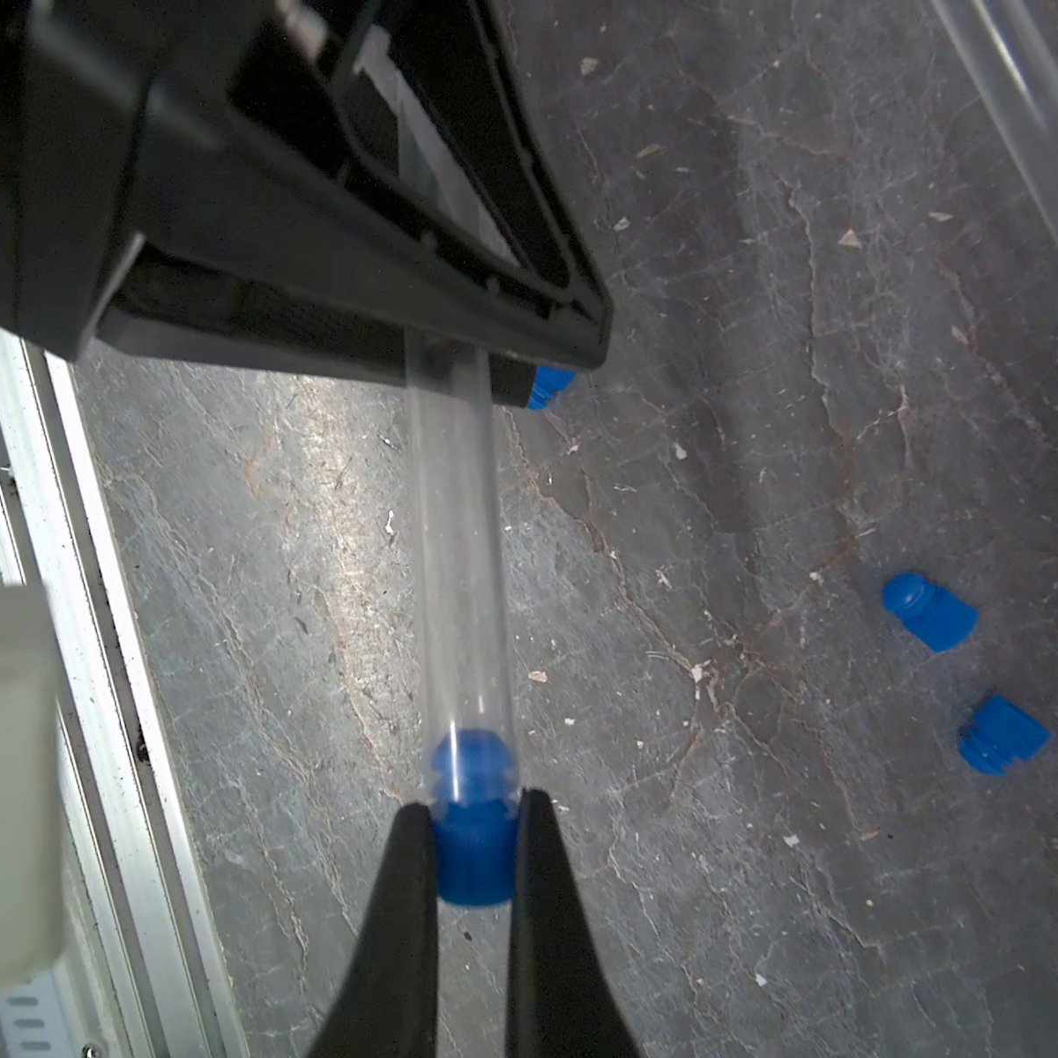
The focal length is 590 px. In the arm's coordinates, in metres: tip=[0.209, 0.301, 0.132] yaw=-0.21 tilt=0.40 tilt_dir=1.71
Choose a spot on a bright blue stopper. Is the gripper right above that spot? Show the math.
Bright blue stopper: pixel (475, 860)
Spot straight below the gripper: (461, 850)
Gap right in the picture ≈ 0.003 m
Gap up in the picture ≈ 0.005 m
Picture right, in the arm's axes = (cos(yaw), sin(yaw)) = (cos(-0.21), sin(-0.21)) = (0.978, -0.208)
Picture up, in the arm's axes = (-sin(yaw), cos(yaw)) = (0.208, 0.978)
Move = gap right × picture right + gap up × picture up = 0.003 × (0.978, -0.208) + 0.005 × (0.208, 0.978) = (0.004, 0.004) m
Target = tip + move = (0.209, 0.301) + (0.004, 0.004) = (0.213, 0.305) m
Distance to move = √(0.004² + 0.004²) = 0.006 m
Lined up (within 0.02 m)? 0.006 < 0.02, so yes
